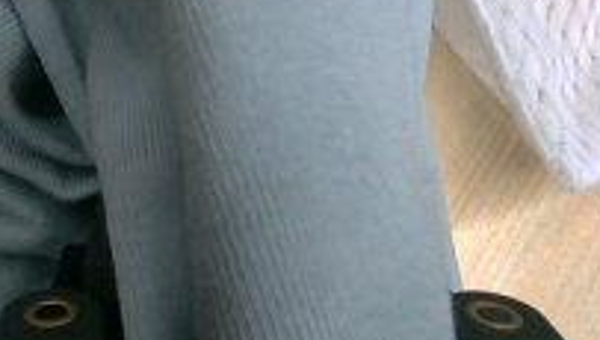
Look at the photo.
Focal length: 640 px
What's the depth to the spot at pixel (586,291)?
Depth: 160 millimeters.
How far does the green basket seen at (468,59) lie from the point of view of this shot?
I can't spot any green basket.
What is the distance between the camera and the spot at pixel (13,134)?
I'd say 88 millimeters.
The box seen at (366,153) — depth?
No box in view, so I can't say.
